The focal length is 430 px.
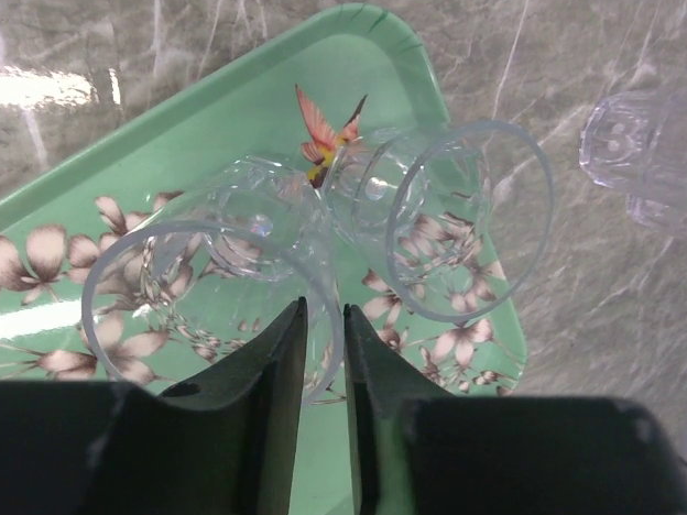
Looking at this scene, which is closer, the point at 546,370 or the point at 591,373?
the point at 546,370

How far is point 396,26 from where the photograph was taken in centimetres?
21.1

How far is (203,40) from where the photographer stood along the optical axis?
195mm

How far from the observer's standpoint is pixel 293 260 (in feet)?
0.685

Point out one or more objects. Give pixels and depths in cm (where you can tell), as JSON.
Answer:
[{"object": "tray", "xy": [213, 114], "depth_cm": 20.3}, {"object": "clear glass", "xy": [200, 270]}]

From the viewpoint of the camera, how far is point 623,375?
0.449 m

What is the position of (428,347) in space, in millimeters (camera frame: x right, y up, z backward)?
(61, -65, -310)

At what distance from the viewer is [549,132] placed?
0.973 feet

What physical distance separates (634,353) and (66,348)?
50.0 centimetres

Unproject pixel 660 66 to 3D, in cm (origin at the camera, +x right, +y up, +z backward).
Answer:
(23.5, 14.2, -31.8)

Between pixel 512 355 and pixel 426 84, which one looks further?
pixel 512 355

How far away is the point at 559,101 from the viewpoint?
29.1 cm

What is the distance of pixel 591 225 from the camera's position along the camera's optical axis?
347 millimetres

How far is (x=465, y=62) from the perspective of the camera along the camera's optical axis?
0.827ft

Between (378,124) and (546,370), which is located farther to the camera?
(546,370)

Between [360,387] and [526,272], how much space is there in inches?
11.13

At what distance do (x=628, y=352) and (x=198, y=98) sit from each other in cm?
46.3

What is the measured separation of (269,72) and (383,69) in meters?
0.062
